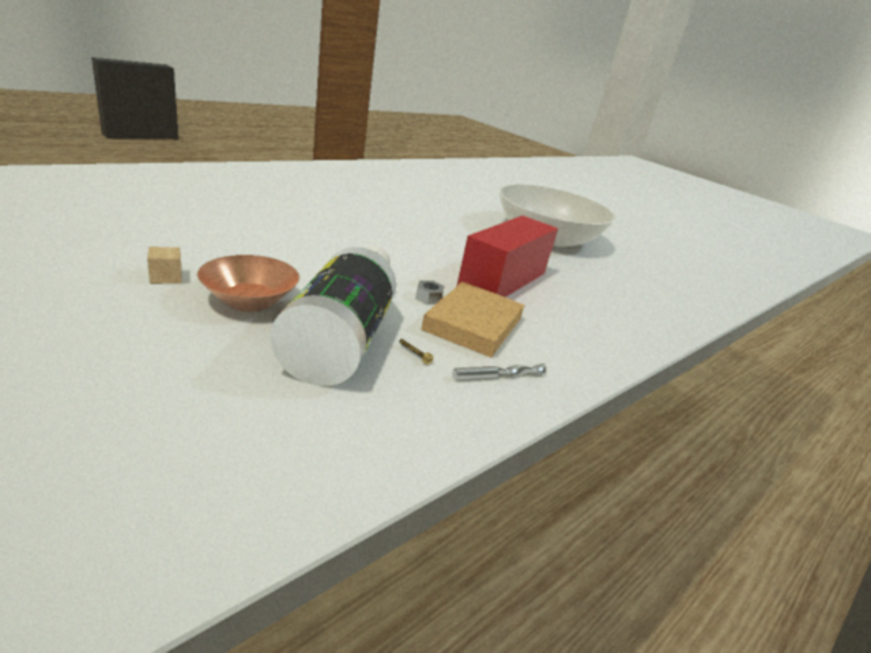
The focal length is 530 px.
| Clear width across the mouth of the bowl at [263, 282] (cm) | 8 |
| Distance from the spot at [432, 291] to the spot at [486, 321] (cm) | 7 |
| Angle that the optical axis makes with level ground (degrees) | 29 |
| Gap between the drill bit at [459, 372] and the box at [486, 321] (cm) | 2 |
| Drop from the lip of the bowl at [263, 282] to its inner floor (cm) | 2 |
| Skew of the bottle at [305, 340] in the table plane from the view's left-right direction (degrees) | 81 |
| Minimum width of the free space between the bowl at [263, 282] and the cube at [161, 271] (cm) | 2 |
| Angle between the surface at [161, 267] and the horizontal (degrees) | 90 |
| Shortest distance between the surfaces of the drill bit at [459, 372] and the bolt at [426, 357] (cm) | 2 |
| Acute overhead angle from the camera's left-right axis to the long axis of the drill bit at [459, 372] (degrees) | 19 |
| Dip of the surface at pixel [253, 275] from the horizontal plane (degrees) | 47 |
